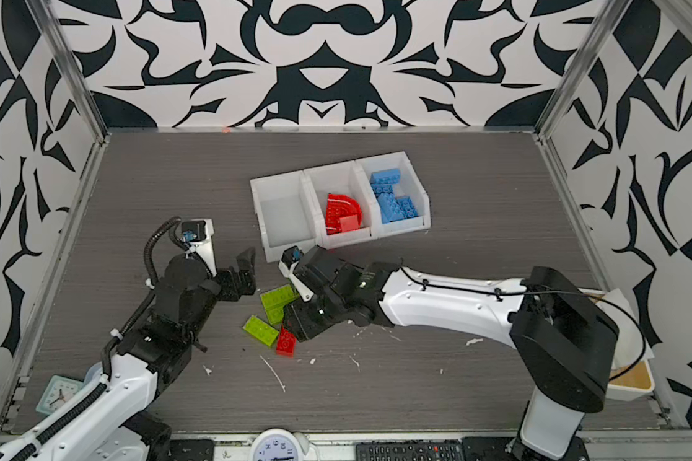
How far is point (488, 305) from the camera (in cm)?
51.3
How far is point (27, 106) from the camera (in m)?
0.97
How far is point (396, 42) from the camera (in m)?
1.10
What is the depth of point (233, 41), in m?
1.08
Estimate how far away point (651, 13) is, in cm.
88.3
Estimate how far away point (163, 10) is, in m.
1.03
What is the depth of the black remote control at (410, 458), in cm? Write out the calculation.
True span ≈ 18.0 cm
Opposite edges: (355, 458), (466, 458)
Apparent span = 466 − 355 = 111 px
Focal length ≈ 470 px
Distance from the camera = focal length × true span / apparent span = 470 × 18.0 / 111 = 76.2 cm
